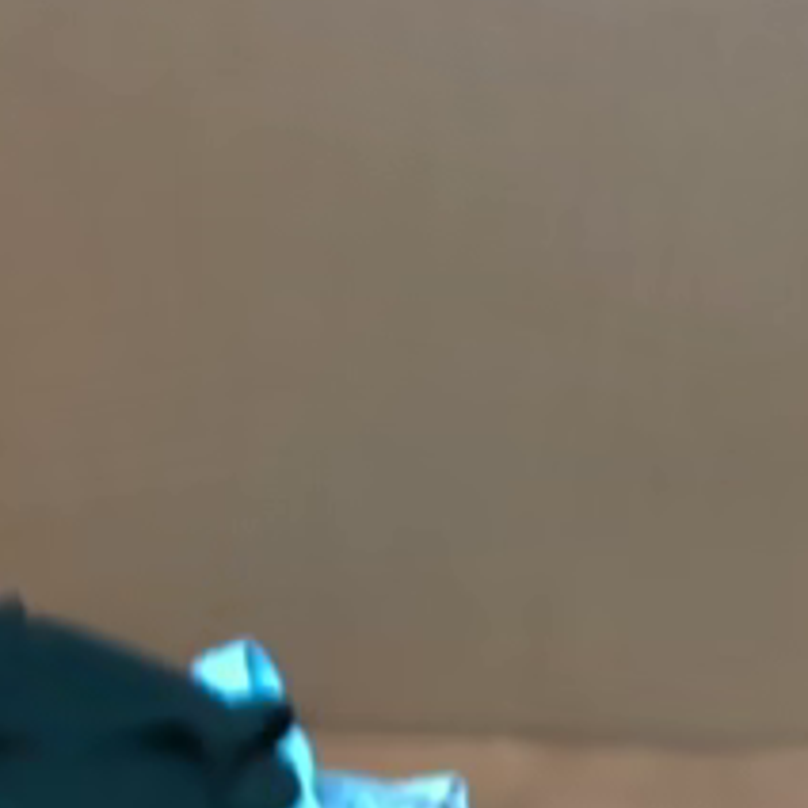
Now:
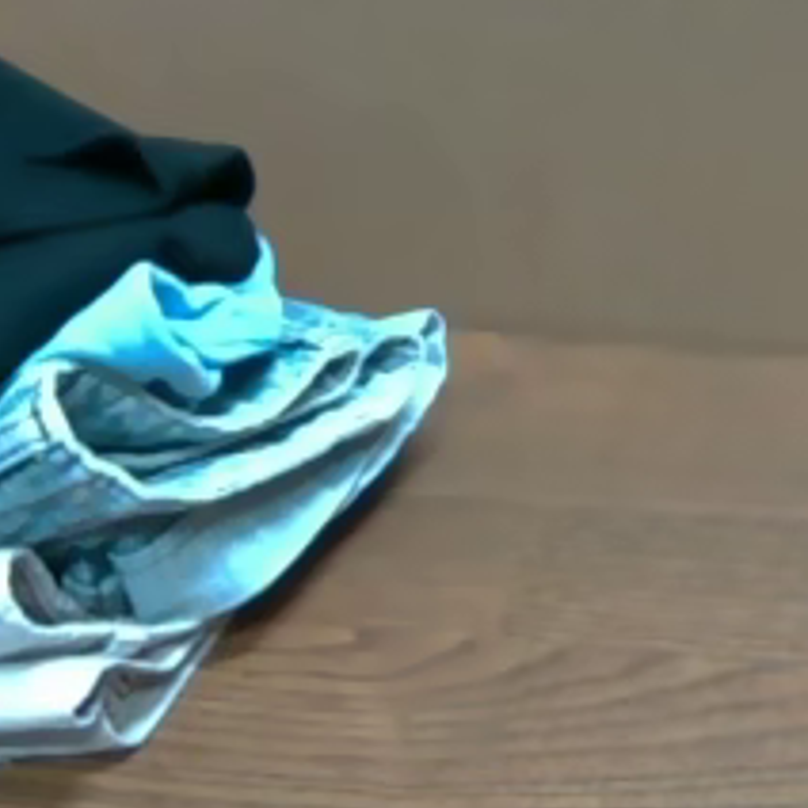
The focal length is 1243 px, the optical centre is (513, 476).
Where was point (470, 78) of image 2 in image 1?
[477, 528]
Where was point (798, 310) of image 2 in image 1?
[788, 708]
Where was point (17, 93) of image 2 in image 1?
[89, 658]
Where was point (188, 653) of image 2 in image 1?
out of view
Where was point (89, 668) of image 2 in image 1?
out of view
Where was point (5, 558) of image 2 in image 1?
out of view
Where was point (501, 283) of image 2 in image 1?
[515, 696]
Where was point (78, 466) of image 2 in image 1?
out of view
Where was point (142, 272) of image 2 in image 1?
out of view
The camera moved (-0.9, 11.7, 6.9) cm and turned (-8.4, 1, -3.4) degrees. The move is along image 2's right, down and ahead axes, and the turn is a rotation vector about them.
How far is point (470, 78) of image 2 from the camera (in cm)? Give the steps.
Same point in image 1: (477, 528)
Lens distortion: small
Corrected for the turn = (477, 528) rotated by (8.4, -1, 3.4) degrees = (457, 342)
Parallax in y = 342 - 78 = 264 px
Pixels from centre = 342 - 476 = -134 px
Depth = (focal length · move down - pixels from centre · move ahead) / parallax = (1243 · 11.7 - (-134) · 6.9) / 264 = (14543.1 - (-924.6)) / 264 = 15467.7 / 264 = 58.6 cm
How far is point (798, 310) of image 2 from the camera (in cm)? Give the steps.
Same point in image 1: (788, 708)
Lens distortion: small
Corrected for the turn = (788, 708) rotated by (8.4, -1, 3.4) degrees = (752, 538)
Parallax in y = 538 - 310 = 228 px
Pixels from centre = 538 - 476 = 62 px
Depth = (focal length · move down - pixels from centre · move ahead) / parallax = (1243 · 11.7 - 62 · 6.9) / 228 = (14543.1 - 427.8) / 228 = 14115.3 / 228 = 61.9 cm
